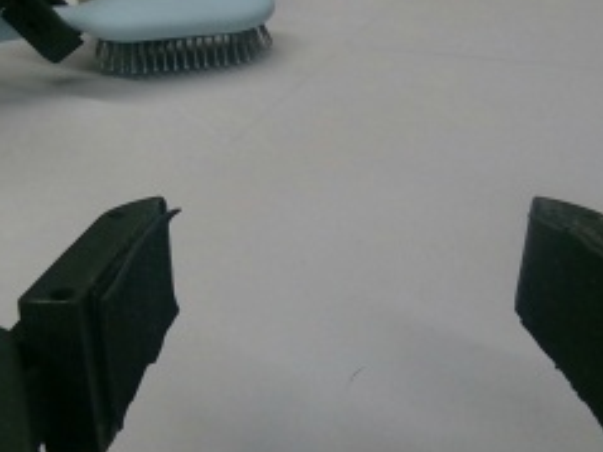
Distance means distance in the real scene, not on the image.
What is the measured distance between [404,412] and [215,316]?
0.219 feet

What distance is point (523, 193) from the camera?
0.702 feet

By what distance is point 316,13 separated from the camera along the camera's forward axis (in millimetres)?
413

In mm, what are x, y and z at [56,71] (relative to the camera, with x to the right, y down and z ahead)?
(-163, -103, 363)

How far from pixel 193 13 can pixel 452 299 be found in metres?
0.227

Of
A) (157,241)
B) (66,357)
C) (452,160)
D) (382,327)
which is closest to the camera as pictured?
(66,357)

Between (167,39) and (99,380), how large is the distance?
0.948 feet

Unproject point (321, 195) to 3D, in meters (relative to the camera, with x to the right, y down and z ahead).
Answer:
(0.008, -0.012, 0.225)

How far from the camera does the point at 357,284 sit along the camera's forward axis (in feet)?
0.602

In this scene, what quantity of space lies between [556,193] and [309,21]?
0.825 feet

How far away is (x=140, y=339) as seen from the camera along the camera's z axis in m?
0.082

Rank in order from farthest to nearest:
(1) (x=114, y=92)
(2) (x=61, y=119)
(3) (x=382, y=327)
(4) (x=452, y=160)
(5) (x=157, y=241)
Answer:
(1) (x=114, y=92) > (2) (x=61, y=119) > (4) (x=452, y=160) > (3) (x=382, y=327) > (5) (x=157, y=241)

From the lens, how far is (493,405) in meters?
0.144

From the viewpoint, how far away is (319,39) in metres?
0.367

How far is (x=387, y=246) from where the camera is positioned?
0.647 ft

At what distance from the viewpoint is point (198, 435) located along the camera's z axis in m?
0.145

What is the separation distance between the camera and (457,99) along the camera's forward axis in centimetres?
28.2

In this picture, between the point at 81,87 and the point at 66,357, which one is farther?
the point at 81,87

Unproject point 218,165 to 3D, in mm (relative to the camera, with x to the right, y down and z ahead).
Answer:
(-38, -28, 252)

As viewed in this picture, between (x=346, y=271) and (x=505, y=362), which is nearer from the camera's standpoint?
(x=505, y=362)

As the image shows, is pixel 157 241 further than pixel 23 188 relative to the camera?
No

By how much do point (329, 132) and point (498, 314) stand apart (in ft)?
0.430
